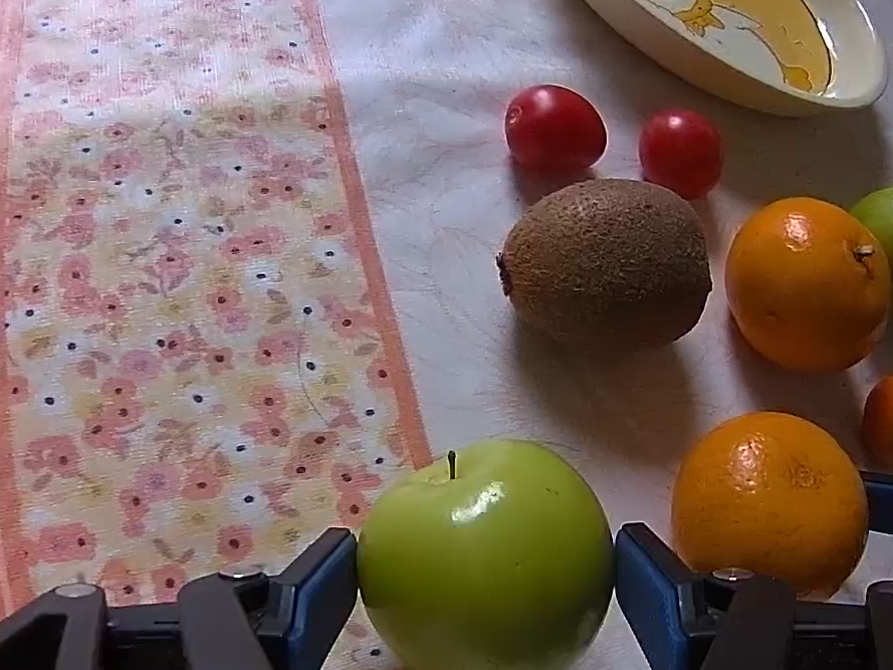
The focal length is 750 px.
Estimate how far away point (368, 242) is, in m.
0.216
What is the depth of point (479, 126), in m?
0.248
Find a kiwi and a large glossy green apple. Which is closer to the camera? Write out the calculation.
Kiwi: at (602, 263), depth ~ 19.7 cm
Large glossy green apple: at (485, 557), depth ~ 13.0 cm
Comparison: 13.0 < 19.7
Answer: large glossy green apple
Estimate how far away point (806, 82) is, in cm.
32.5
